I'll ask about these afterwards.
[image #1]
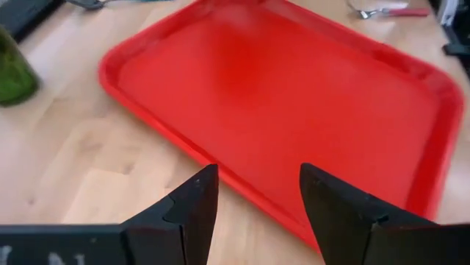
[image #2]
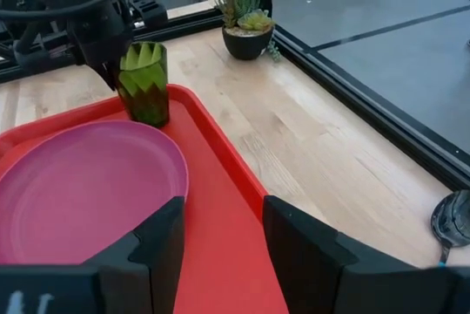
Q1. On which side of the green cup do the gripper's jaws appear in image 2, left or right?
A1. Right

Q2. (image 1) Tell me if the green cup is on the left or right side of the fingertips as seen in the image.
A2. Left

